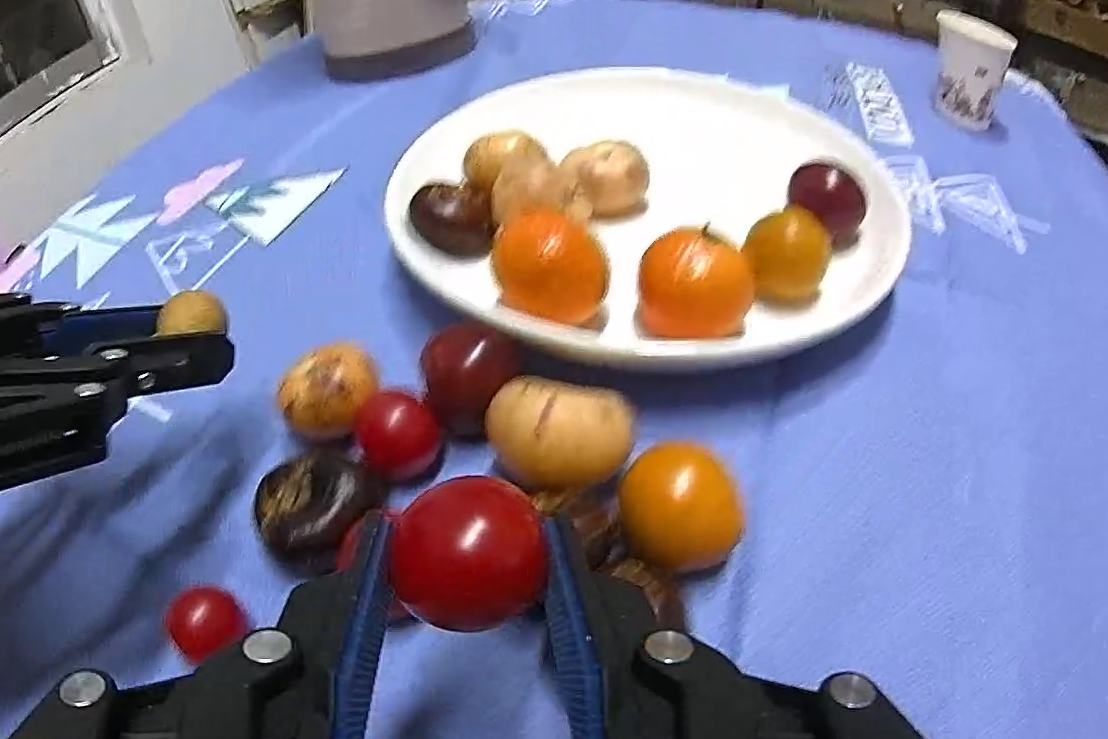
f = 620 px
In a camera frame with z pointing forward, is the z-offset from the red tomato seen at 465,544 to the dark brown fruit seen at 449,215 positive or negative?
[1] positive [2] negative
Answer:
1
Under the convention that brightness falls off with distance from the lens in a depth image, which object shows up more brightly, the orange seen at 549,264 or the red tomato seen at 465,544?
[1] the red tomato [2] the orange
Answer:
1
